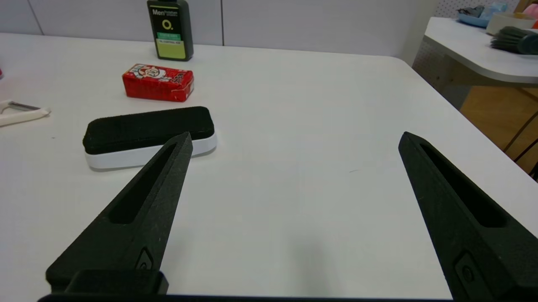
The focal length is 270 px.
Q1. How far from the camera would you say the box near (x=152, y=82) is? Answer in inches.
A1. 14.7 inches.

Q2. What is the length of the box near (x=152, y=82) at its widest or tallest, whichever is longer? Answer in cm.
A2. 9.5 centimetres.

